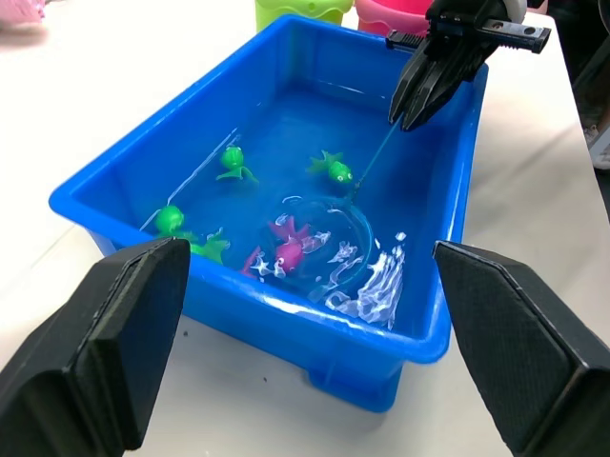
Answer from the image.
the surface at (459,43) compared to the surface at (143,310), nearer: surface at (143,310)
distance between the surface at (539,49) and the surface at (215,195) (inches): 8.8
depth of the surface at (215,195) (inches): 10.5
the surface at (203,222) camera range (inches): 9.8
